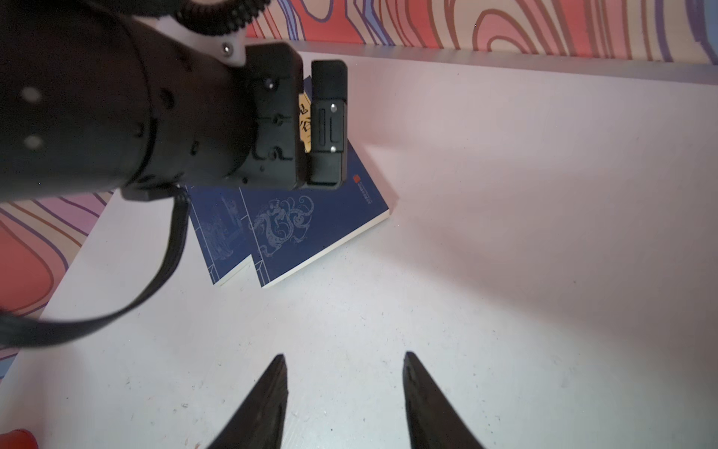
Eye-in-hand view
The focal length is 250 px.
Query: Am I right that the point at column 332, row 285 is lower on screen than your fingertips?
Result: No
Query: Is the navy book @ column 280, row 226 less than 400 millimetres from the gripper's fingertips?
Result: Yes
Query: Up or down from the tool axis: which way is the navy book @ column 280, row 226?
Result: Down
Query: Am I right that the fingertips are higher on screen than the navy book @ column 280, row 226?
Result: No
